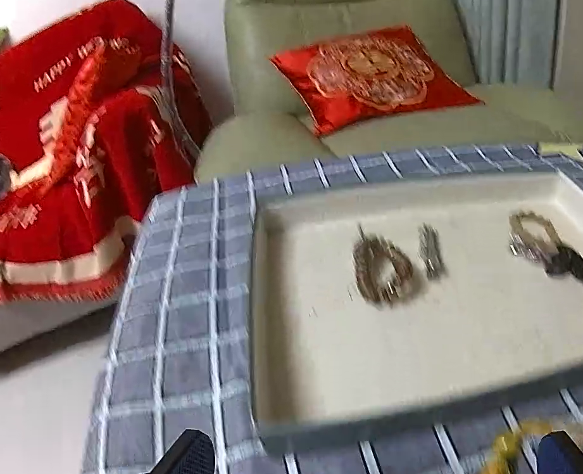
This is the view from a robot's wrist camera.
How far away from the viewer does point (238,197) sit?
It's roughly 41.7 cm from the lens.
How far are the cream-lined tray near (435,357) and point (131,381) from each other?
approx 19.5 cm
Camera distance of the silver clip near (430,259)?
Its depth is about 26.7 cm.
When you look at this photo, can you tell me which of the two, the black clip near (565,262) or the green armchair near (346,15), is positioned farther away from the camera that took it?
The green armchair.
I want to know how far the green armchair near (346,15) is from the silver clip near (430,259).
About 108.8 cm, straight-line.
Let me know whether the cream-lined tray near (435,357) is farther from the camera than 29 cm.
no
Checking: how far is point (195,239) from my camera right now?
Around 36.0 cm.
